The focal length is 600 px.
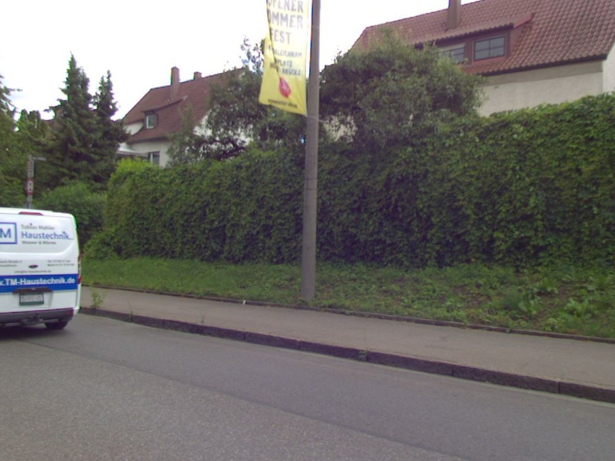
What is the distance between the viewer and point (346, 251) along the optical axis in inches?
542

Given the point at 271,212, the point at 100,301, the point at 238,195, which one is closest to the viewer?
the point at 100,301

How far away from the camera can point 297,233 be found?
48.1ft

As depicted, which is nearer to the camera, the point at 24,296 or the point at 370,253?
the point at 24,296

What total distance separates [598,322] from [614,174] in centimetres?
282

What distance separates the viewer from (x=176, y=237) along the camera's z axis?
1801 cm

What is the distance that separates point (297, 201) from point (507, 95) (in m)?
11.9

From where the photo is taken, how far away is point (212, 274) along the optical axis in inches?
598

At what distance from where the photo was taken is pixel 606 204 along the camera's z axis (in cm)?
1022

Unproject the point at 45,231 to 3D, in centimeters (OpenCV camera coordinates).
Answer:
(-363, 2, 820)

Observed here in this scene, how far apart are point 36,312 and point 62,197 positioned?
66.1 ft

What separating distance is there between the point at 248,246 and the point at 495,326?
317 inches

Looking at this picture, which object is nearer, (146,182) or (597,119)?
(597,119)

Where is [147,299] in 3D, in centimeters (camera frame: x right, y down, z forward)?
(-374, 156, 1390)

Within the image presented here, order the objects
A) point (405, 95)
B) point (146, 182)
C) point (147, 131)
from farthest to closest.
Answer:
point (147, 131) → point (146, 182) → point (405, 95)

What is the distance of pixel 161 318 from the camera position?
417 inches

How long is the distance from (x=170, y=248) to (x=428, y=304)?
9943 mm

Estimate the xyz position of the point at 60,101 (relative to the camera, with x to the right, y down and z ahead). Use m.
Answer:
(-11.93, -6.09, 28.54)

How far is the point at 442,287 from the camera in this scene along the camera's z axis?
36.0 ft

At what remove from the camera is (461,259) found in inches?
473

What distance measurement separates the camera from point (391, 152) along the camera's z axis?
43.3ft

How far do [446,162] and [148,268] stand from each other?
29.5ft

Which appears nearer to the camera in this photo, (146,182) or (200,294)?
(200,294)
